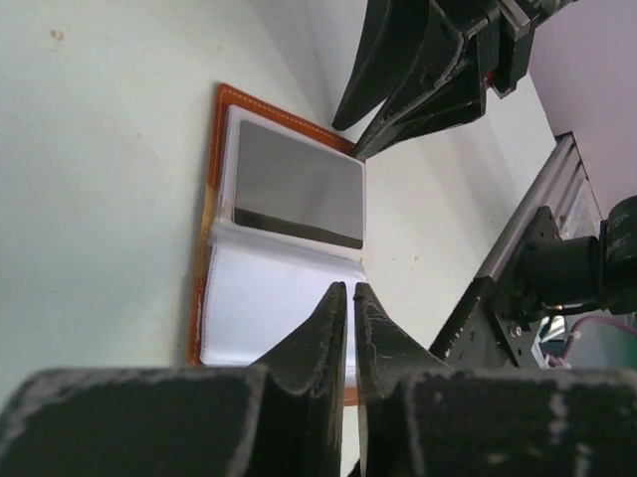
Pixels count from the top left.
Figure out whether the spot at pixel (172, 288) or the spot at pixel (447, 338) is nearer the camera. Reply in plain English.

It looks like the spot at pixel (172, 288) is nearer.

How far is the spot at pixel (627, 110) from me, looking through this camera? Roughly is fine. Reply in plain English.

Roughly 55 centimeters.

What depth would a depth sensor at the camera report for the spot at pixel (154, 108)? Roughly is fine. Reply in plain English.

Roughly 20 centimeters.

I'm trying to tell which is farther from the camera, the spot at pixel (474, 159) or the spot at pixel (10, 298). Reply in plain English.

The spot at pixel (474, 159), it's more distant.

Depth of the spot at pixel (350, 373) from the viewer? Roughly is fine. Reply in plain English.

Maybe 8 centimeters.

dist the spot at pixel (172, 288) to the spot at pixel (10, 298)? Roughly is fine. Reply in plain English.

approx 6 centimeters

